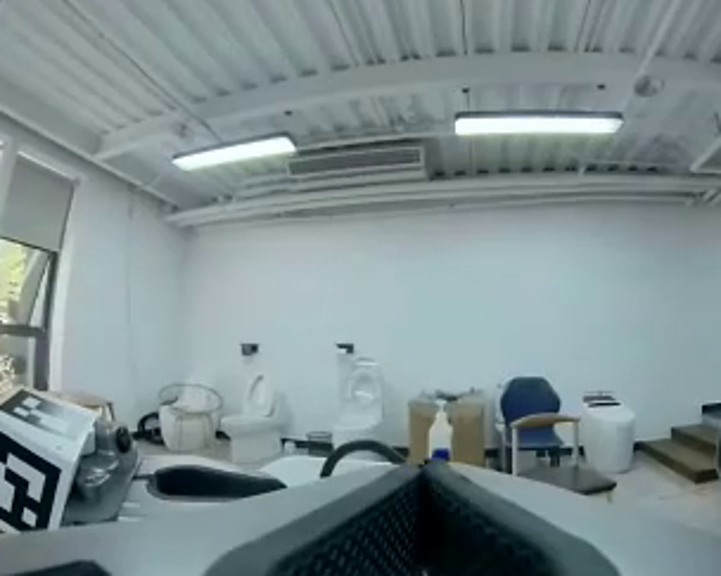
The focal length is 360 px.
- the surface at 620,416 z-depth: 7.4 feet
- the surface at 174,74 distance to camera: 7.5 feet
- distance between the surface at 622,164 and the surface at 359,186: 8.8 feet
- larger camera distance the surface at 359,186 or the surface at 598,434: the surface at 359,186
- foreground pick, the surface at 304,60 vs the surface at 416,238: the surface at 304,60
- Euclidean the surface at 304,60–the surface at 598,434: 11.5 feet
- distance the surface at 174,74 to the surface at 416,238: 8.3 feet
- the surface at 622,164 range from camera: 9.6 feet
